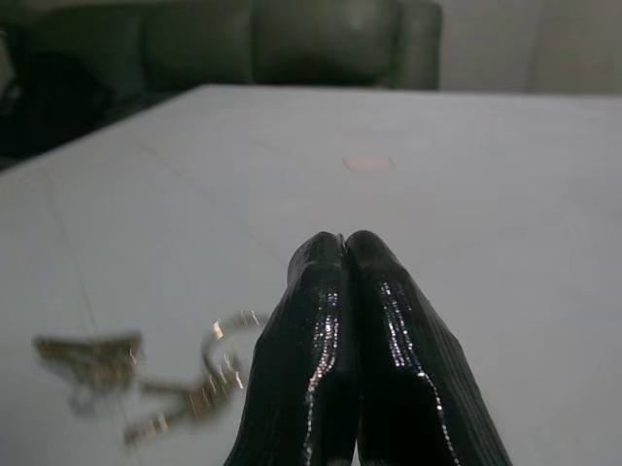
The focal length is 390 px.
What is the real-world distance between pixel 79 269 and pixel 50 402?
0.11 m

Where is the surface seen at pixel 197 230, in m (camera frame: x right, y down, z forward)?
(-0.083, 0.002, 0.291)

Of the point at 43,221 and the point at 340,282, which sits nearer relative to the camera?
the point at 340,282

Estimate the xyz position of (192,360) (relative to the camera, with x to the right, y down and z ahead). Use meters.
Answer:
(-0.053, 0.060, 0.179)

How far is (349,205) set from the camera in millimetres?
319

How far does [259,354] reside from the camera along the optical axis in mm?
66

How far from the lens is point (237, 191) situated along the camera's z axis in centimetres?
35.2

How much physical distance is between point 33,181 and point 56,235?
5.48 inches

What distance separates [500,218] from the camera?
29.0cm

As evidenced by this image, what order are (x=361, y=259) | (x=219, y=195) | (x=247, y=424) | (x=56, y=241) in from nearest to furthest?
(x=247, y=424), (x=361, y=259), (x=56, y=241), (x=219, y=195)

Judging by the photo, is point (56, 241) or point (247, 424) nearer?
point (247, 424)

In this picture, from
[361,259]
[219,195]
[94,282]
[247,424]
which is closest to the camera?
[247,424]

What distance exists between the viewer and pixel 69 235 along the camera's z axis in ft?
0.96

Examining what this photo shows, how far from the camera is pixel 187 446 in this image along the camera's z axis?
146mm

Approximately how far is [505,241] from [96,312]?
0.823ft

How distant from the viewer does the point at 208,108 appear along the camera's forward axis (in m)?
0.81

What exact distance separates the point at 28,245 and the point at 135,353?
0.16m

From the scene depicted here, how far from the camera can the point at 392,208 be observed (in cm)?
31.1

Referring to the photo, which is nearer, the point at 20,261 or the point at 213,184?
the point at 20,261

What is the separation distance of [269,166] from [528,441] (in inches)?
12.57

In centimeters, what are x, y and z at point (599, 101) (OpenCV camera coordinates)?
(57.8, -25.4, 79.7)

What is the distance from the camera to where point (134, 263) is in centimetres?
25.7

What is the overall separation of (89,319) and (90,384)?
46 mm
